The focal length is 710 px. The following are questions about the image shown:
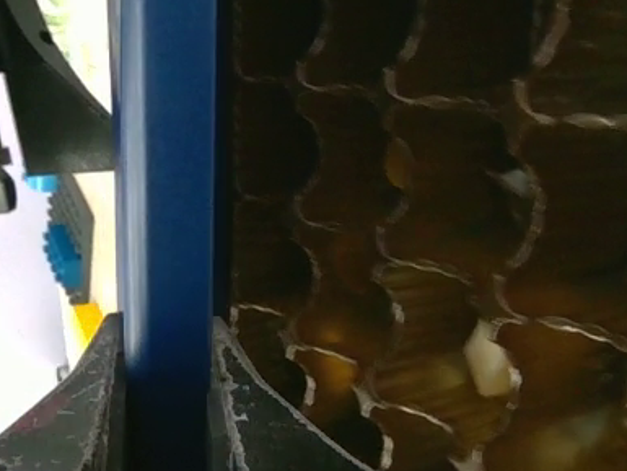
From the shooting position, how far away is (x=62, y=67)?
0.301 metres

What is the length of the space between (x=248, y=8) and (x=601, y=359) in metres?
0.157

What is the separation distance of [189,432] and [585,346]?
0.113 meters

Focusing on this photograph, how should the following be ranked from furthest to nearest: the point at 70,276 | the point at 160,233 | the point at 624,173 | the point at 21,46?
the point at 70,276 > the point at 21,46 > the point at 624,173 > the point at 160,233

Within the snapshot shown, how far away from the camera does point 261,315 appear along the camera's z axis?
0.907ft

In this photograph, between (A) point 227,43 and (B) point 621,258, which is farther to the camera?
(A) point 227,43

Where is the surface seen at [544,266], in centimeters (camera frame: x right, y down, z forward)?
(5.0, 0.7, 16.8)

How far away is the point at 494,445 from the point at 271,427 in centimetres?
10.6

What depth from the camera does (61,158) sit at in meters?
0.310

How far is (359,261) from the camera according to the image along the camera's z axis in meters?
0.241

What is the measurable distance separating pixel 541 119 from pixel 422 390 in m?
0.086

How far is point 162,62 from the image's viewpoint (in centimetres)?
8.8

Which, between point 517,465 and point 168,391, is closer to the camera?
point 168,391

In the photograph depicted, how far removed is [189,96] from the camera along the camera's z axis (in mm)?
90

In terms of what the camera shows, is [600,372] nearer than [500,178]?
Yes

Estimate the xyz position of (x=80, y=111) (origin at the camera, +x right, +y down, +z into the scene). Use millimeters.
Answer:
(-102, -54, 296)

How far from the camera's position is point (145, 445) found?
79 millimetres

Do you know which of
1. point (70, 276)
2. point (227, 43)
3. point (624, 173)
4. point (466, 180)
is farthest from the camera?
point (70, 276)

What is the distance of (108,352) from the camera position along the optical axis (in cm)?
10.5

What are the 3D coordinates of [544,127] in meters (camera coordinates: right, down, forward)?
(0.048, -0.023, 0.158)

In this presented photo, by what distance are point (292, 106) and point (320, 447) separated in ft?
0.644

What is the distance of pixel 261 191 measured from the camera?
0.269m

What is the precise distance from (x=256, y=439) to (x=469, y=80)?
0.129 metres
